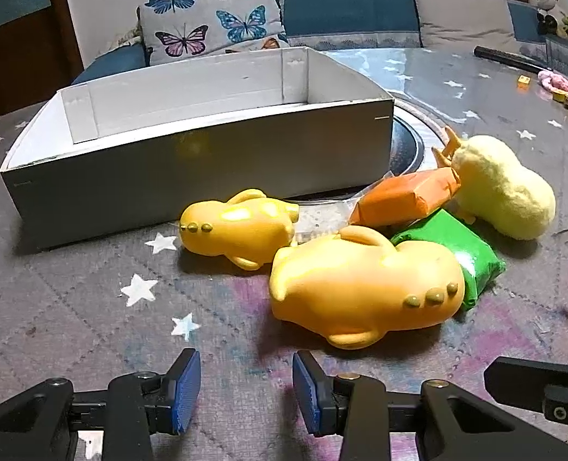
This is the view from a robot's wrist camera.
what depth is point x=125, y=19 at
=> Point x=125, y=19 has a depth from the camera of 1757 millimetres.
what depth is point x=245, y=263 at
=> Point x=245, y=263 has a depth from the camera of 230 millimetres.
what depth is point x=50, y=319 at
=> Point x=50, y=319 has a depth from the camera of 211 millimetres.
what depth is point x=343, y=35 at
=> Point x=343, y=35 has a depth from the camera of 1850 millimetres.
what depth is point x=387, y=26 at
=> Point x=387, y=26 has a depth from the camera of 1855 millimetres.
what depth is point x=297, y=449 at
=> Point x=297, y=449 has a depth from the camera of 151 millimetres.
